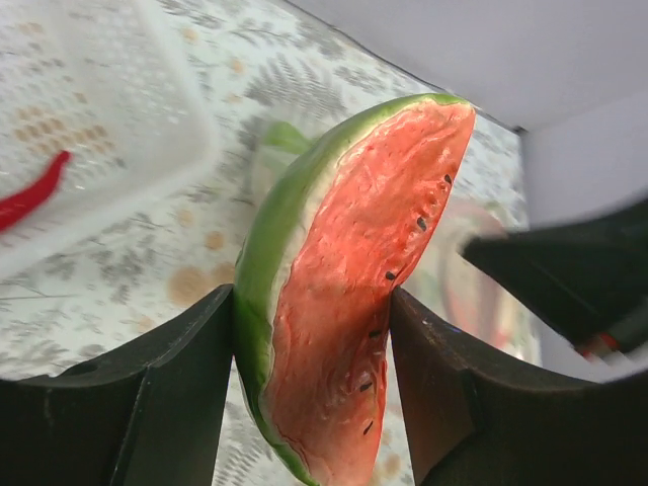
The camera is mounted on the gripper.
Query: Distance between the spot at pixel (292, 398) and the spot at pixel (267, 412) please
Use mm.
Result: 8 mm
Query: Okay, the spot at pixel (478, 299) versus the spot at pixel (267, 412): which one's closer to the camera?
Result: The spot at pixel (267, 412)
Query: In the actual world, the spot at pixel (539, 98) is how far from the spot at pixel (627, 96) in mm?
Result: 164 mm
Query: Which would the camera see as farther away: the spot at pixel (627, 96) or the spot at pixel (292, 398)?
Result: The spot at pixel (627, 96)
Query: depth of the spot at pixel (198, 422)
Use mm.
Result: 96 mm
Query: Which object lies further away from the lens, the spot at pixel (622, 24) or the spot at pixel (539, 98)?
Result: The spot at pixel (539, 98)
